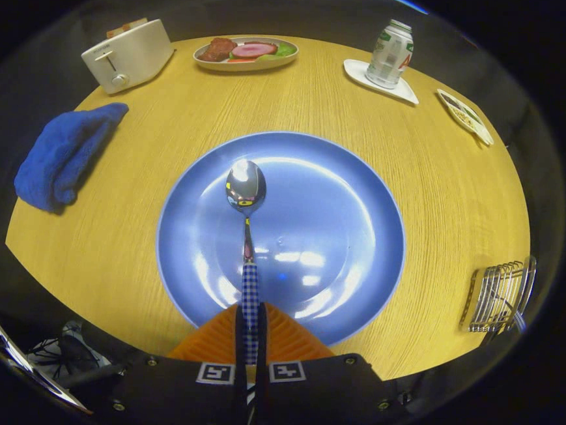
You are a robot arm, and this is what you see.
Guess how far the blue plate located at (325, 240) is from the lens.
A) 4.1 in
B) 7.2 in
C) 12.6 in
B

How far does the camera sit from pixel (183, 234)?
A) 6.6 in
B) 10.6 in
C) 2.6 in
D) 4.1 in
A

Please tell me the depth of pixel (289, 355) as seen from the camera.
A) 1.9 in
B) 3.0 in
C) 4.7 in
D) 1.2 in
B

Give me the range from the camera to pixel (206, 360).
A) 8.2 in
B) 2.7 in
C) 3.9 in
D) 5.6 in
B

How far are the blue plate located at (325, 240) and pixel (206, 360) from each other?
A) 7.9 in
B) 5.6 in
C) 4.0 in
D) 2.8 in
B

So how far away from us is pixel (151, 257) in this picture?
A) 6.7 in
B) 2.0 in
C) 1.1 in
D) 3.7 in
A

